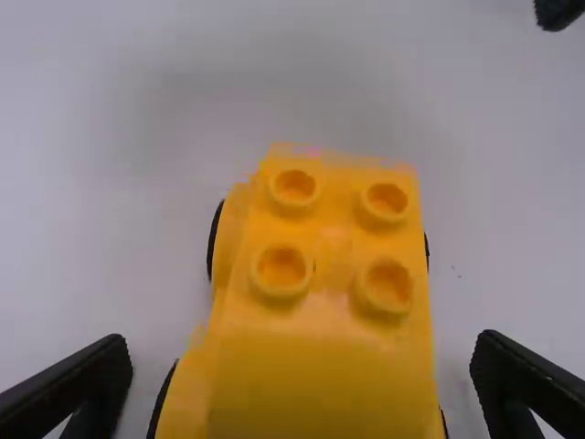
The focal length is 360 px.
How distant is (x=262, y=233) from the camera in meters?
0.070

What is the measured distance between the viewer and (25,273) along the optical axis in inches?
4.44

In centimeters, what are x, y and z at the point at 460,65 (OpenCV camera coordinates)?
(9.4, -9.3, 20.8)

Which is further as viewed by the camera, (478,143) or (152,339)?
(478,143)

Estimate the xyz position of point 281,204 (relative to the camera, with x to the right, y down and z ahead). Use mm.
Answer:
(-4, -4, 71)

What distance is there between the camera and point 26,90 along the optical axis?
0.164 metres

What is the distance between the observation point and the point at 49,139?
147 mm

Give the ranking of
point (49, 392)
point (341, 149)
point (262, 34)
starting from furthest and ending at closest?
point (262, 34) > point (341, 149) > point (49, 392)

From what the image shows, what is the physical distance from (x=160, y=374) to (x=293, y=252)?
6.2 cm

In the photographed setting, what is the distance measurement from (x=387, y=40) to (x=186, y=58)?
120mm

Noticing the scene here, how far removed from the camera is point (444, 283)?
0.124 metres

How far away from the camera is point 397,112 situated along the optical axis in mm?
176

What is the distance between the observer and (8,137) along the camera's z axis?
0.478ft

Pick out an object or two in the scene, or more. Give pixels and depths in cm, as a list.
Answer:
- car (329, 366): 5.9 cm

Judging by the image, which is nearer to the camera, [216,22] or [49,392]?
[49,392]

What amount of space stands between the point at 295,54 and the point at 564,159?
14.7 cm

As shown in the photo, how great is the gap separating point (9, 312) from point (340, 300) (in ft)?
0.339

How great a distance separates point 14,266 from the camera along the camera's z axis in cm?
11.4
